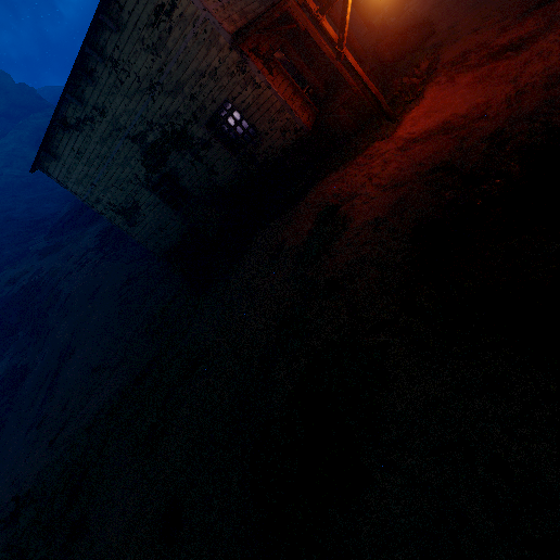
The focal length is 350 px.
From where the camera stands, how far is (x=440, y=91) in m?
7.85

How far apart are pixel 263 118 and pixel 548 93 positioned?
24.8 feet

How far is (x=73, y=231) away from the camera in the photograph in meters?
37.0

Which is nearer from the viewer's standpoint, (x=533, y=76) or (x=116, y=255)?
(x=533, y=76)

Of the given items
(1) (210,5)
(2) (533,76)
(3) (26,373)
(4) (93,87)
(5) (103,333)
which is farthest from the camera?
(3) (26,373)

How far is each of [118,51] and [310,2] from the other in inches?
246

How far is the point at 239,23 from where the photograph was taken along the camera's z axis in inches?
388

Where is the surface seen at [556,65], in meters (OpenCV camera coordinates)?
(4.33, -3.35, 5.24)

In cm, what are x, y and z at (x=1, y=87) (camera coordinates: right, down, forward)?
(-6192, -4302, 7850)

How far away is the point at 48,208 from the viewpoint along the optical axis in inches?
1900

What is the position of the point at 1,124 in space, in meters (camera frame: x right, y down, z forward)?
(-61.17, -34.37, 77.71)

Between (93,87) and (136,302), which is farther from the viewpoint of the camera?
(136,302)

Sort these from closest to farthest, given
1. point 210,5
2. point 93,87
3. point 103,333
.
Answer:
point 210,5
point 93,87
point 103,333

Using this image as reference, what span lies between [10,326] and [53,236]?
13.1 metres

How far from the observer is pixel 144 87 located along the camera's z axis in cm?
1088

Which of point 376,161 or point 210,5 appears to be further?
point 210,5

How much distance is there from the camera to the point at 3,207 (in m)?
48.0

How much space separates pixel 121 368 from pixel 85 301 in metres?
12.7

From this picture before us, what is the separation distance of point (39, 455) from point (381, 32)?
21231mm

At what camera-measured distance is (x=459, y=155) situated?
222 inches

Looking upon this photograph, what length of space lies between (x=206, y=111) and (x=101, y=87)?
358 centimetres

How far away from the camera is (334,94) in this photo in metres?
11.2

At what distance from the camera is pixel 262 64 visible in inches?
389
